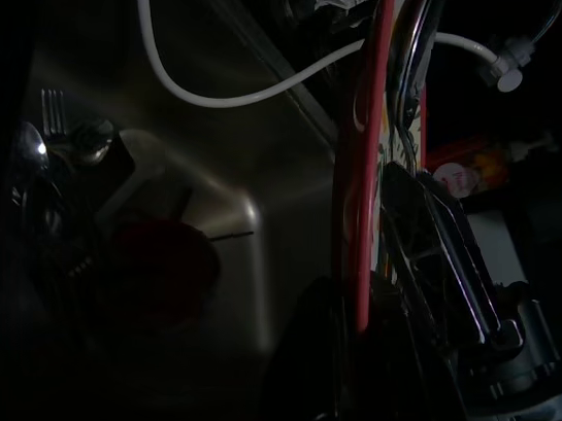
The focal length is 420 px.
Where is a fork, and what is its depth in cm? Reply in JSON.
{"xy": [55, 123], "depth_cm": 40.0}
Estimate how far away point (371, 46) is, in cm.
8.2
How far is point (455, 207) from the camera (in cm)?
15.5
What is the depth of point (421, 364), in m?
0.073
